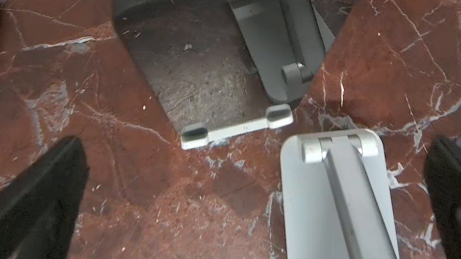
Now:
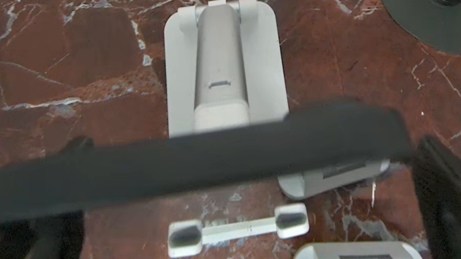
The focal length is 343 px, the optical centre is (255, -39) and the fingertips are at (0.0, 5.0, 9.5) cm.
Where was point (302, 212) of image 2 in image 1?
[287, 108]
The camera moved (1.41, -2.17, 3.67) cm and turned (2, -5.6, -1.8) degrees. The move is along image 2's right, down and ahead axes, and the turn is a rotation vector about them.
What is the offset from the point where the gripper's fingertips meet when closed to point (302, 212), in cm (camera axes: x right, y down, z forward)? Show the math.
Match in image 1: (287, 108)
Lens distortion: small
Without the rotation = (287, 108) rotated by (-2, 5.6, 1.8) degrees = (317, 126)
Disparity in y = 126 - 212 = -86 px
Pixels from centre = 126 - (-39) = 165 px
Depth = (focal length · move down - pixels from centre · move ahead) / disparity = (343 · (-2.17) - 165 · 3.67) / (-86) = (-744.31 - 605.55) / (-86) = -1349.86 / (-86) = 15.7 cm
Right of the camera ≈ 2.2 cm
Down from the camera ≈ 10.8 cm
Offset = (right, down, depth) - fingertips = (2.2, 10.8, 15.7) - (0.0, 5.0, 9.5) = (2.2, 5.8, 6.2) cm
Is that point where the fingertips would close? no
